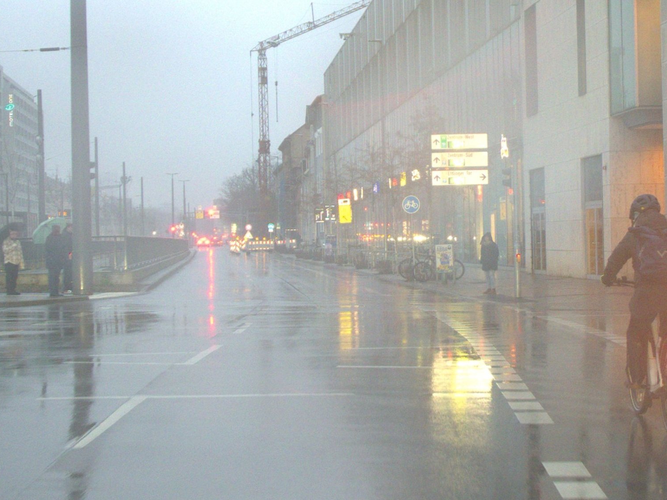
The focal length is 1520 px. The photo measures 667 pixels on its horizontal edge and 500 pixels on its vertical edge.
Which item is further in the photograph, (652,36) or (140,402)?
(652,36)

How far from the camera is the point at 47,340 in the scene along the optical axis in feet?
99.0

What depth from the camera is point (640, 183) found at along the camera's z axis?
41.4 meters

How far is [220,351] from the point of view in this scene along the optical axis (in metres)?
17.7

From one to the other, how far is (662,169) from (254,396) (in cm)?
3013

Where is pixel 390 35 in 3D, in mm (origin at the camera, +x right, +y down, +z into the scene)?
(1788, -6634, 47064)

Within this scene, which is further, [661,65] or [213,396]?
[661,65]

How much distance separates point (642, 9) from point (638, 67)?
1778mm

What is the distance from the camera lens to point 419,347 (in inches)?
2049

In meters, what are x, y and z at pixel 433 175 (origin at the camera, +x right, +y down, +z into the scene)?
(3.13, -2.31, 47.34)

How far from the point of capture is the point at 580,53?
46.2m

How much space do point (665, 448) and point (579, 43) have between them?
37562mm

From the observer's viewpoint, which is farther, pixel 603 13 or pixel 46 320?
pixel 603 13

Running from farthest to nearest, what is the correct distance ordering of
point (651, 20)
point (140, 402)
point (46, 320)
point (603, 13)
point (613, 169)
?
1. point (613, 169)
2. point (603, 13)
3. point (651, 20)
4. point (46, 320)
5. point (140, 402)

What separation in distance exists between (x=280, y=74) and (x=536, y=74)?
10.5m

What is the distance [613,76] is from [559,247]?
8755 millimetres

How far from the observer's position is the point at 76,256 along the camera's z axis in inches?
1380

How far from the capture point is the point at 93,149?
36.1 m

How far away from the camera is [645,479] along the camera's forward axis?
10269mm

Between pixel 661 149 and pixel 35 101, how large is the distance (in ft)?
61.2

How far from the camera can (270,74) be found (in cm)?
4703

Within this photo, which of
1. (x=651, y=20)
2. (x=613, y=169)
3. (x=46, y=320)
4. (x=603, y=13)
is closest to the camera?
(x=46, y=320)

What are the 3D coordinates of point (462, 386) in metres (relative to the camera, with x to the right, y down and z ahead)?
(4.05, 4.24, 47.43)
